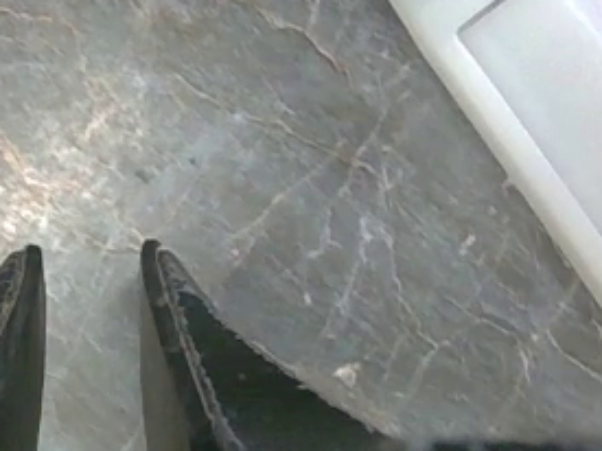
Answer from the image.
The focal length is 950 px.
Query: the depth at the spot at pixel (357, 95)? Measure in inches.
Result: Approximately 7.5in.
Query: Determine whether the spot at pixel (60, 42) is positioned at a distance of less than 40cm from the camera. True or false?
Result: True.
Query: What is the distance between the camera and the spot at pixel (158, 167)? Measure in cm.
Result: 18.8cm from the camera.
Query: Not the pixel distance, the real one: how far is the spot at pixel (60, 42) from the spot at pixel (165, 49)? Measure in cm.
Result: Around 2.2cm, point to point.
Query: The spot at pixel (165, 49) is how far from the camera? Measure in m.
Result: 0.189m from the camera.
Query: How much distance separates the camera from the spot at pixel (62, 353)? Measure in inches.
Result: Roughly 7.3in.
